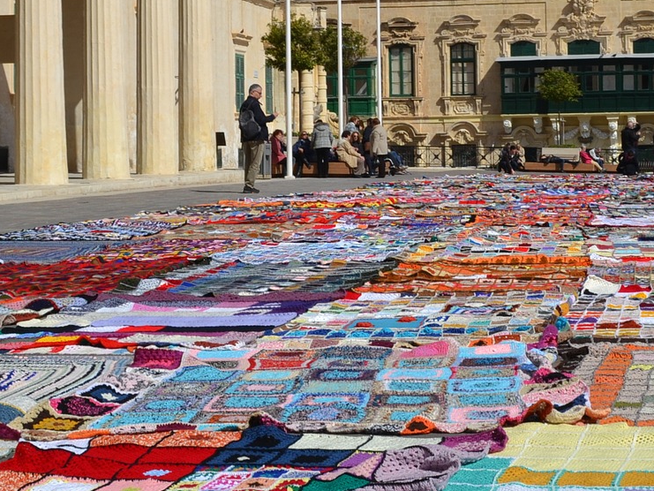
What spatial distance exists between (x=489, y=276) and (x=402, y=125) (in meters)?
47.5

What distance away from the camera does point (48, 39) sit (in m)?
21.4

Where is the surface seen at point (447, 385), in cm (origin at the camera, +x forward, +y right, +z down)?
(448, 40, 46)

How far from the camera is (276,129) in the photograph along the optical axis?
3860 centimetres

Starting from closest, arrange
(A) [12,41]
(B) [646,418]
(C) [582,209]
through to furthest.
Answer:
1. (B) [646,418]
2. (C) [582,209]
3. (A) [12,41]

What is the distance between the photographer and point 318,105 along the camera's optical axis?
4721 centimetres

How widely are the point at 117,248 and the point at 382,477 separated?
6.90 m

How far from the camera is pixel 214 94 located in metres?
34.2

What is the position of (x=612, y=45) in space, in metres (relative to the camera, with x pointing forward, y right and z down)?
(52.87, 11.42, -8.00)

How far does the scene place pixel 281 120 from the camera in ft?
141

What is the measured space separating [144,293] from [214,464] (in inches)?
141

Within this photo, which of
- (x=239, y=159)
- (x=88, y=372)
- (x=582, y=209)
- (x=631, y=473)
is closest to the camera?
(x=631, y=473)

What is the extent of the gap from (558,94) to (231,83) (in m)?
17.1

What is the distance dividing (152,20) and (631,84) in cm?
2999

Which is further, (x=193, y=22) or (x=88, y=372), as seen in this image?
(x=193, y=22)

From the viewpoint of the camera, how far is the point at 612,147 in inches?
2035

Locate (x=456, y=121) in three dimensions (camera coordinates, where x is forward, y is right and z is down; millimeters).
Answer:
(54242, 5278, -5046)

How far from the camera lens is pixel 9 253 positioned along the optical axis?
386 inches

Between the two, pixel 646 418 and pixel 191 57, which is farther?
pixel 191 57

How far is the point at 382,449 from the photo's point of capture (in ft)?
12.2

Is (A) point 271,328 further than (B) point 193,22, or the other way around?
(B) point 193,22

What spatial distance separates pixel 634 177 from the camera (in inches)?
1197

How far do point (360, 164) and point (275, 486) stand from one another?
26.7 m
